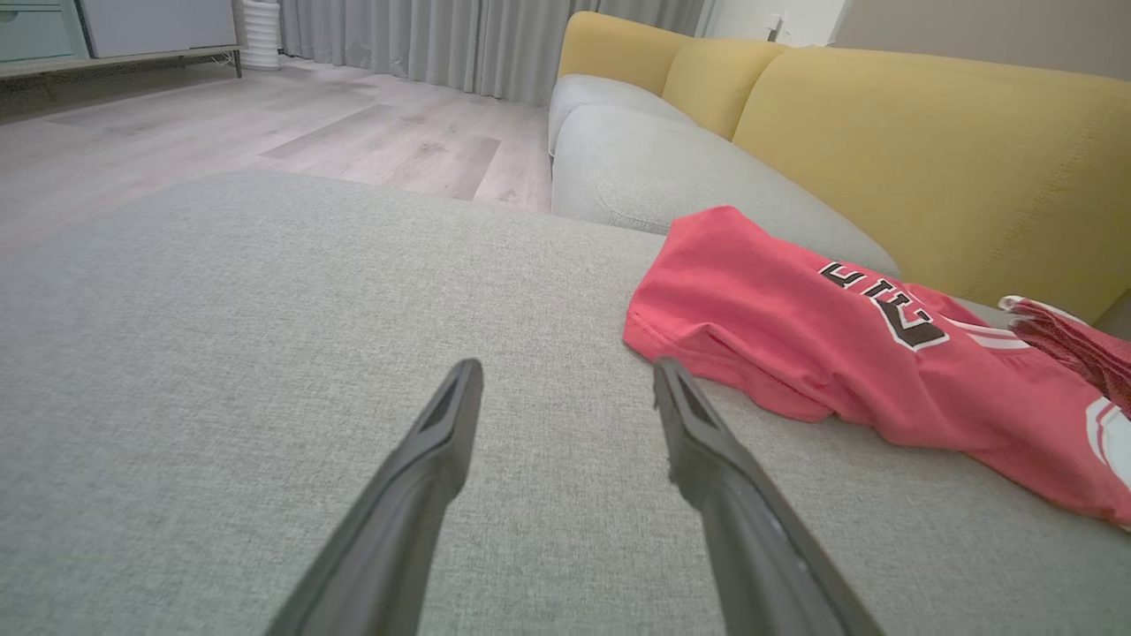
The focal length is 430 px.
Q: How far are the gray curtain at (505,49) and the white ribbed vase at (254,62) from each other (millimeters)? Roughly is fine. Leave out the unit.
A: 1643
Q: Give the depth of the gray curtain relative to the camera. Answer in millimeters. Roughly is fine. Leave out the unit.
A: 3155
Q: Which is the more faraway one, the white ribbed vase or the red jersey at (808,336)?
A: white ribbed vase
